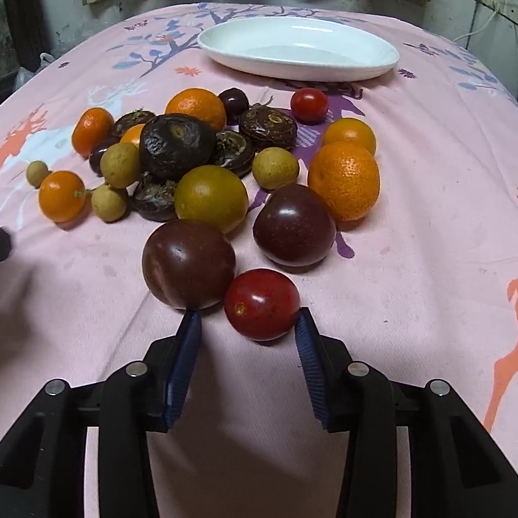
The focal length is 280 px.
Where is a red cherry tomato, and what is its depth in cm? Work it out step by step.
Pixel: (260, 301)
Edges: (226, 292), (297, 316)
Apparent size = √((297 − 226)² + (316 − 292)²) = 75 px
Physical size ≈ 3.0 cm
Distance = focal length × physical size / apparent size = 280 × 3.0 / 75 = 11.2 cm
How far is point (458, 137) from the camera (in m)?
0.202
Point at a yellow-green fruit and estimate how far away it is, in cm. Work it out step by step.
Pixel: (212, 196)
Edges: (177, 185), (247, 208)
Apparent size = √((247 − 177)² + (208 − 185)²) = 74 px
Physical size ≈ 3.7 cm
Distance = focal length × physical size / apparent size = 280 × 3.7 / 74 = 14.0 cm
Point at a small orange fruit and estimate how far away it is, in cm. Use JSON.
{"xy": [342, 173], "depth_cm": 13.3}
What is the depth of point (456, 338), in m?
0.110
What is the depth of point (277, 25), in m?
0.353
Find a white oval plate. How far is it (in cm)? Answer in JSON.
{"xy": [293, 48], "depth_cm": 31.6}
